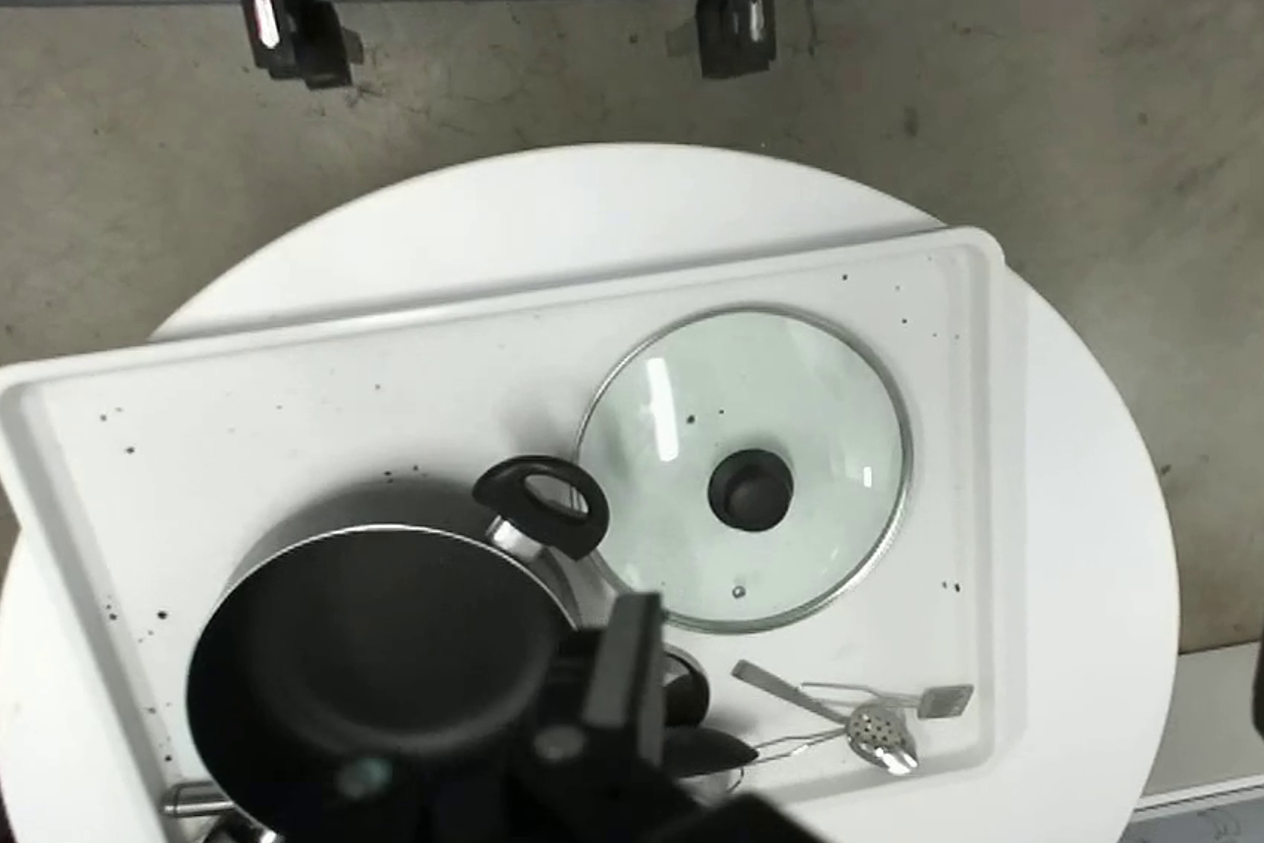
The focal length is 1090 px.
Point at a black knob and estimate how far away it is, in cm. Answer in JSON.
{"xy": [753, 483], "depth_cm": 76.4}
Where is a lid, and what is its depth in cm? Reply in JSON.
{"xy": [745, 424], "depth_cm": 76.5}
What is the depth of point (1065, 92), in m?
1.48
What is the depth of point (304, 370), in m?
0.71
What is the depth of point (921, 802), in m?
0.92
